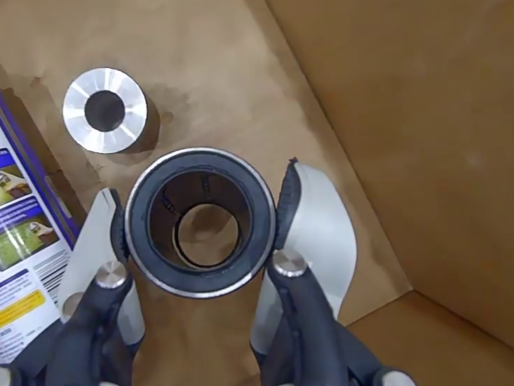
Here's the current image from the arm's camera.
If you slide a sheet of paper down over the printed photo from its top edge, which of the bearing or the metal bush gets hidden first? the metal bush
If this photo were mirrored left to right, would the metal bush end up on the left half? no
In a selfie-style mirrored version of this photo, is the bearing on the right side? yes
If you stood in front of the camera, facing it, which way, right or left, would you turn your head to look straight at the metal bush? right
